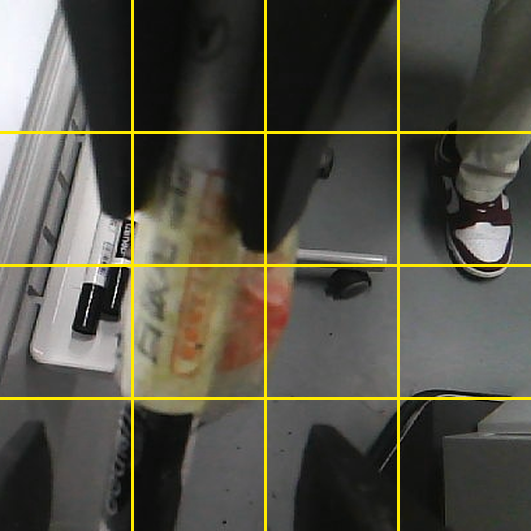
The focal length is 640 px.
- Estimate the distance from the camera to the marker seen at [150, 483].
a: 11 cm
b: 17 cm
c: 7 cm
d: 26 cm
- a
